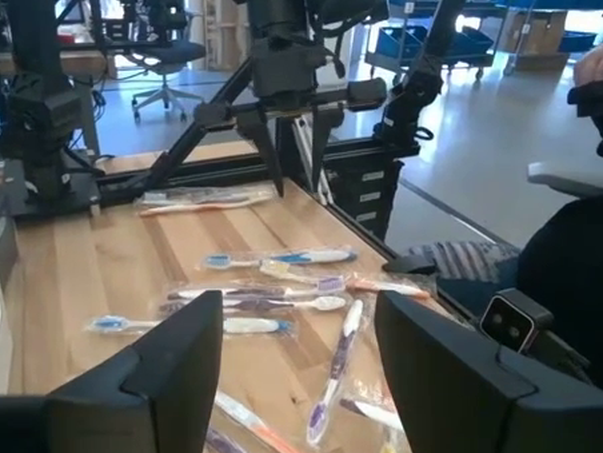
Q1. How far from the camera would you say the spot at x=47, y=102 is (m)? Tell me briefly.
A1. Roughly 0.482 meters.

Q2. Range to the spot at x=548, y=75 (m)? Tell me briefly.
A2. I'd say 5.564 meters.

Q3. distance from camera to the spot at x=562, y=28 (m)? Tell me briefly.
A3. Estimated at 5.147 meters.

Q4. The spot at x=212, y=261 — depth (m)? Tell me briefly.
A4. Close to 0.502 meters.

Q5. i need the depth for the spot at x=495, y=209
Use m. Tell me briefly.
A5. 2.633 meters or so.

Q6. Does the camera see the spot at x=379, y=11 at a greater distance than the spot at x=202, y=321?
A6. yes

